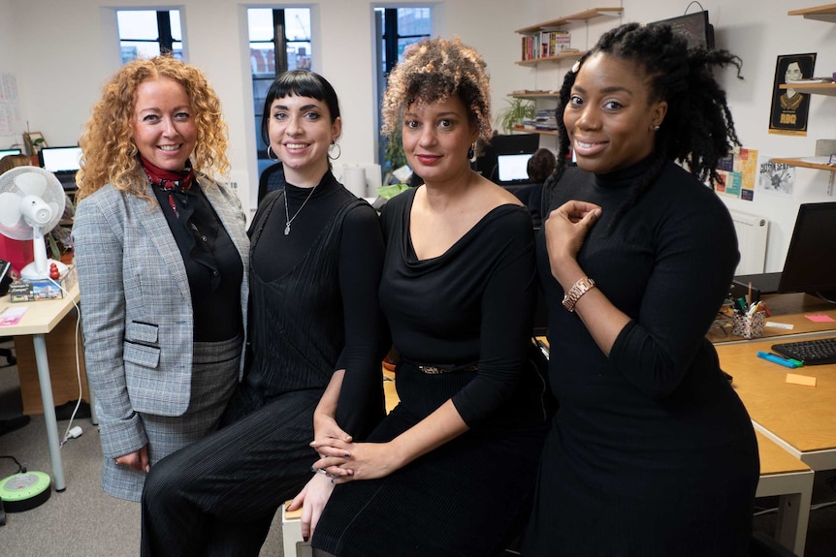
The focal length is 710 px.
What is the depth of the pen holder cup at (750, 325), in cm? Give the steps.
Edge pixels: (731, 324), (765, 324)
True span across the view: about 12.5 cm
Apparent span = 765 - 731 = 34 px
Depth = focal length * true span / apparent span = 710 * 12.5 / 34 = 261.0 cm
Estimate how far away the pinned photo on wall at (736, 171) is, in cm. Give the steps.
Edge pixels: (741, 147), (734, 197)
True span across the view: about 30.7 cm
Apparent span = sqrt((741 - 734)^2 + (197 - 147)^2) = 50 px
Depth = focal length * true span / apparent span = 710 * 30.7 / 50 = 435.9 cm
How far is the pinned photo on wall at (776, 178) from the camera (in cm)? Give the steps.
Edge pixels: (758, 173), (795, 178)
True span across the view: about 20.7 cm
Apparent span = sqrt((795 - 758)^2 + (178 - 173)^2) = 37 px
Depth = focal length * true span / apparent span = 710 * 20.7 / 37 = 397.2 cm
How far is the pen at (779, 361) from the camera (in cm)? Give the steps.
Edge pixels: (756, 353), (801, 367)
True span across the view: about 16.0 cm
Apparent span = sqrt((801 - 756)^2 + (367 - 353)^2) = 47 px
Depth = focal length * true span / apparent span = 710 * 16.0 / 47 = 241.7 cm
